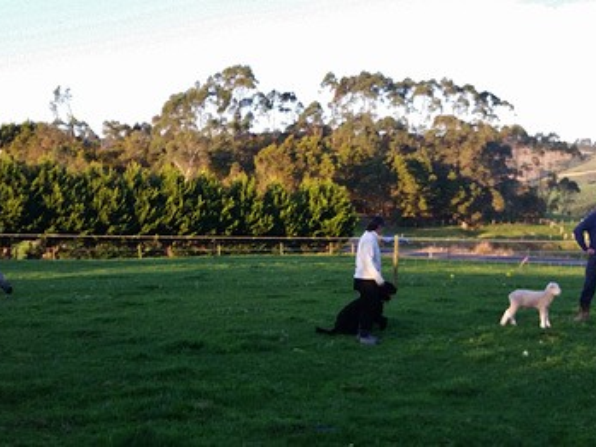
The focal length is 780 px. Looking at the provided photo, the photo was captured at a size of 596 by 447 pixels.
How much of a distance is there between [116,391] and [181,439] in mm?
1889

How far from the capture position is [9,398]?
7.95m

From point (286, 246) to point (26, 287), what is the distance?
29059 mm

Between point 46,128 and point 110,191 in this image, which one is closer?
point 110,191

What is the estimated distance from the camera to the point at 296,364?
961 centimetres

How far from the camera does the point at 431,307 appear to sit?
15333 millimetres

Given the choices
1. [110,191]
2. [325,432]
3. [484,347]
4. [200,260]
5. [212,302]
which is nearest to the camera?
[325,432]

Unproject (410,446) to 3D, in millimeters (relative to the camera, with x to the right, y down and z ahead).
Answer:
(915, 1808, 6285)

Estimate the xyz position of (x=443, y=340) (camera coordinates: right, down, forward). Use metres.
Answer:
(2.13, 1.72, 11.33)

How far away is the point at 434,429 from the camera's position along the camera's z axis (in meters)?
6.74

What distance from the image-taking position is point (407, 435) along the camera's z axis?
6.56 meters

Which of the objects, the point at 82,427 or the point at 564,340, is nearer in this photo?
the point at 82,427

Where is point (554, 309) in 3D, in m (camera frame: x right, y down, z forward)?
(4.96, 1.67, 14.85)

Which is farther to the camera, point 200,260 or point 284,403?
point 200,260

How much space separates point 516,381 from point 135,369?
14.4 feet

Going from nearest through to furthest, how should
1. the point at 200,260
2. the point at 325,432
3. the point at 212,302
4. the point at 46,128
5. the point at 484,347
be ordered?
1. the point at 325,432
2. the point at 484,347
3. the point at 212,302
4. the point at 200,260
5. the point at 46,128

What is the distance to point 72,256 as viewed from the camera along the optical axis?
42969 mm

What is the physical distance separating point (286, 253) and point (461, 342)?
115 feet

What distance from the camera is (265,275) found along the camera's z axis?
24.9 m

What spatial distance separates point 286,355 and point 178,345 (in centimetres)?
160

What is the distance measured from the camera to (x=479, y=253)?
47.9m

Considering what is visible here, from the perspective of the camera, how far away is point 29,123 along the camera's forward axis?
256ft

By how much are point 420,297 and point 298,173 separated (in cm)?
6251
